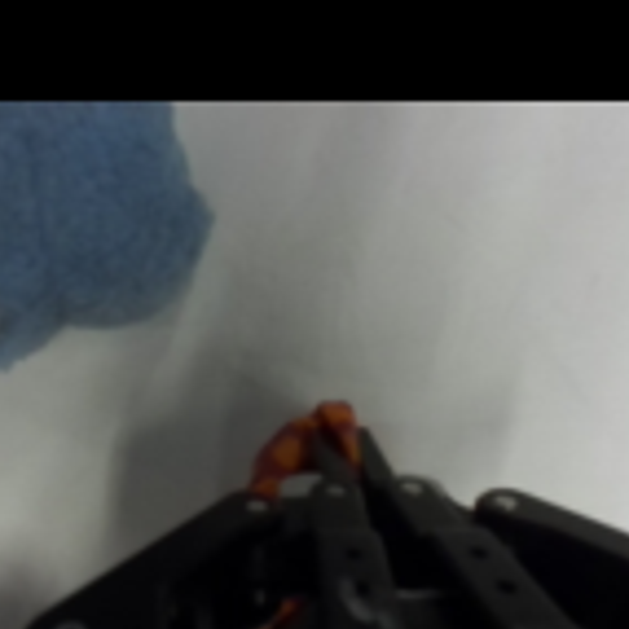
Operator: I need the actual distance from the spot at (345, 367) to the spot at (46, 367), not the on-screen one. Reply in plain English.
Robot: As the crow flies, the spot at (345, 367) to the spot at (46, 367) is 9.3 cm.
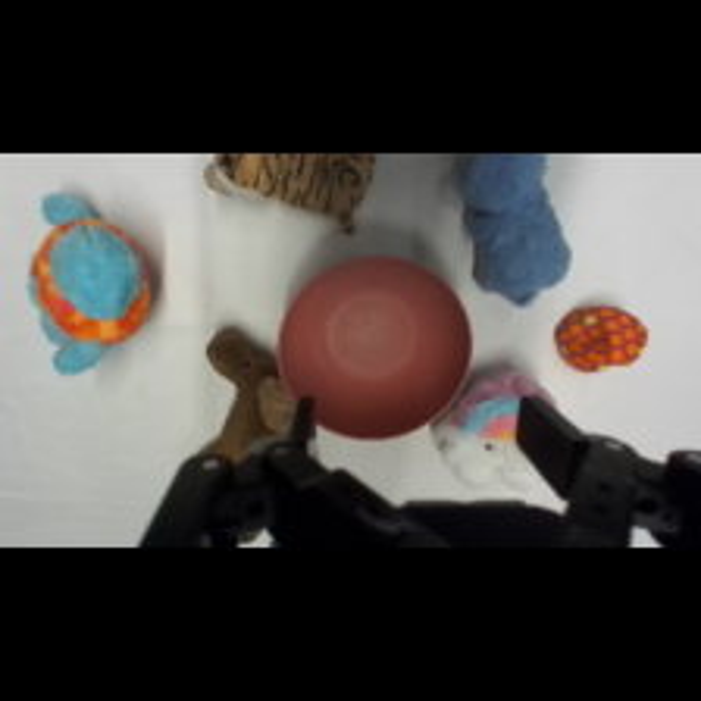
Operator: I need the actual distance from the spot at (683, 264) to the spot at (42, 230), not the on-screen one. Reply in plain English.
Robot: As the crow flies, the spot at (683, 264) to the spot at (42, 230) is 63.2 cm.
